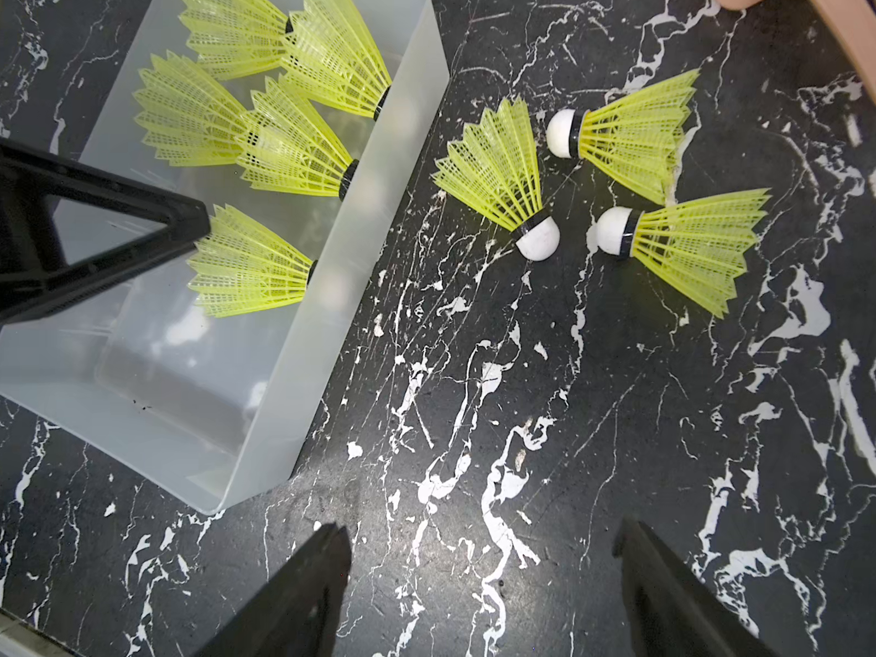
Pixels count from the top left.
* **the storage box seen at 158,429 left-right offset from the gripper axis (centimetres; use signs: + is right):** -22
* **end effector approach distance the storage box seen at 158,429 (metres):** 0.13
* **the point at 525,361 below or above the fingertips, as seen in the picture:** above
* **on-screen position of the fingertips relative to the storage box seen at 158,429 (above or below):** below
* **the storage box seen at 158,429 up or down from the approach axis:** down
